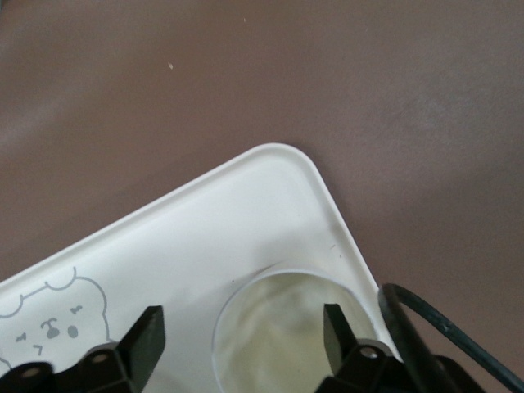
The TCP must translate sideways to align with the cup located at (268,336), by 14 mm right.
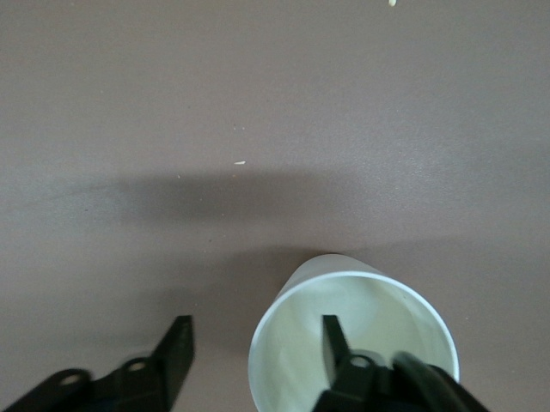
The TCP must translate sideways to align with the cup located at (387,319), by 71 mm right.
